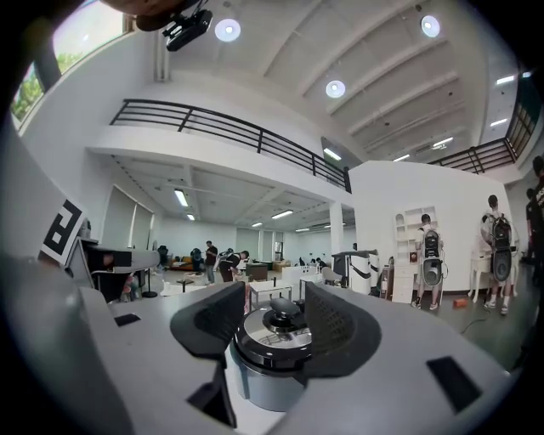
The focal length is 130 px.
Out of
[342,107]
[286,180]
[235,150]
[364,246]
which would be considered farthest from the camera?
[342,107]

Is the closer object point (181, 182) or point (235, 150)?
point (235, 150)

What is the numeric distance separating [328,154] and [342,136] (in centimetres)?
129.8

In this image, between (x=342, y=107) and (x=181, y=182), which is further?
(x=342, y=107)

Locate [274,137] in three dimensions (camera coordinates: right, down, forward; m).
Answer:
(-0.011, -2.092, 2.937)

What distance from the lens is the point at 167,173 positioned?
242.3 centimetres

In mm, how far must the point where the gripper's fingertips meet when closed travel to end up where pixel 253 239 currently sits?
7590

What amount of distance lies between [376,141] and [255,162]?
7.050 meters

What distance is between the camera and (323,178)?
144.91 inches

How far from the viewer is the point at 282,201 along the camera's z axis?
433.6 centimetres

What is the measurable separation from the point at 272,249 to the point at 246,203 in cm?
418.5

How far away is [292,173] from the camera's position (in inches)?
106.54

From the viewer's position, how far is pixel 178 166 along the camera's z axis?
2.207 m

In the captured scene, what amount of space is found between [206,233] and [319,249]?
6.736 meters

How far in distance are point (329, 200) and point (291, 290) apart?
8.009 ft

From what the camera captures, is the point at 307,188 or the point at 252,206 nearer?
the point at 307,188

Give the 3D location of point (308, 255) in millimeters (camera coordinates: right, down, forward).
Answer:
(2123, 2319, 8072)

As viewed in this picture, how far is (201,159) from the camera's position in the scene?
5.947ft

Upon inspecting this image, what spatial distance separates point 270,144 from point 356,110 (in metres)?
4.825

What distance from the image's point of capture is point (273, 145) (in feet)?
9.504

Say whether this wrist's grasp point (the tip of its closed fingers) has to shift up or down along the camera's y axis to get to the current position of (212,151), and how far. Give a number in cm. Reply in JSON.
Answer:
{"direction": "up", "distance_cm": 121.2}

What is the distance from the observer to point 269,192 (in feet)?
11.108

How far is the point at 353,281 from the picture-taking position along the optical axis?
211.6 centimetres

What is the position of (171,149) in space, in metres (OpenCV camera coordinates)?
(-1.667, -1.118, 1.579)

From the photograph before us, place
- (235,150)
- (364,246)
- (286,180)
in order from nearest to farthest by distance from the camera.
(235,150)
(286,180)
(364,246)

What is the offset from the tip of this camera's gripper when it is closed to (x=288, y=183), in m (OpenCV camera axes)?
(0.280, -0.813, 2.500)

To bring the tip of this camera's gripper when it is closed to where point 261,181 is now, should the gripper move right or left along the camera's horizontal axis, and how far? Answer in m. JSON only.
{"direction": "left", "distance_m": 0.274}
